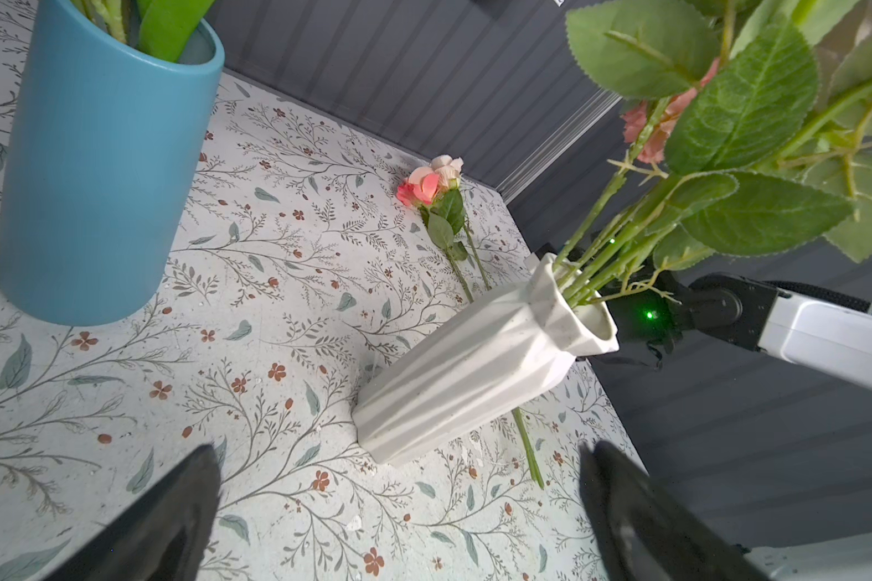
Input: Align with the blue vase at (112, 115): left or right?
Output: left
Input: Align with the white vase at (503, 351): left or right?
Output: right
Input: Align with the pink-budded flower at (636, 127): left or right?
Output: right
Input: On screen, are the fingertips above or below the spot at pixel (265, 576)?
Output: above
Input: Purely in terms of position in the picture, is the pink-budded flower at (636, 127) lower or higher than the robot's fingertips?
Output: higher
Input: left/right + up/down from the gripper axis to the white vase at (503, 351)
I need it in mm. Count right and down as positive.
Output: (72, 85)
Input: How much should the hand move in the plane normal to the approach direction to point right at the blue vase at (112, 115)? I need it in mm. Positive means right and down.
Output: (-132, -63)
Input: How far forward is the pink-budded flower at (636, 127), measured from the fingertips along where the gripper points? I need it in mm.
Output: 176
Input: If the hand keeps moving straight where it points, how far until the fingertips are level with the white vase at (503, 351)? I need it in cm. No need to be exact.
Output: 14
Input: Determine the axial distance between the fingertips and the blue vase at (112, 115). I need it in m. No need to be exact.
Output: 0.12
